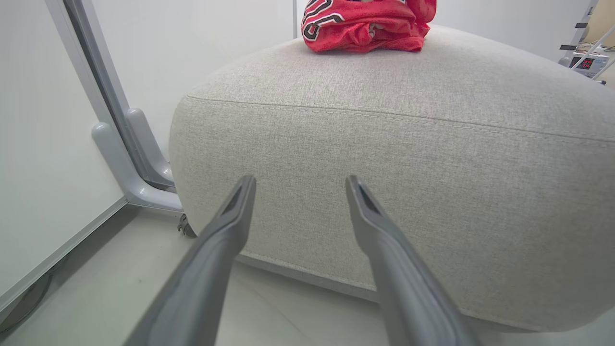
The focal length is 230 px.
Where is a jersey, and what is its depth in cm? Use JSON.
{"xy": [365, 24], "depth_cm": 26.1}
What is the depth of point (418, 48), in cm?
28.0
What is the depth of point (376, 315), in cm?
37.3
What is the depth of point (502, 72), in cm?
22.6
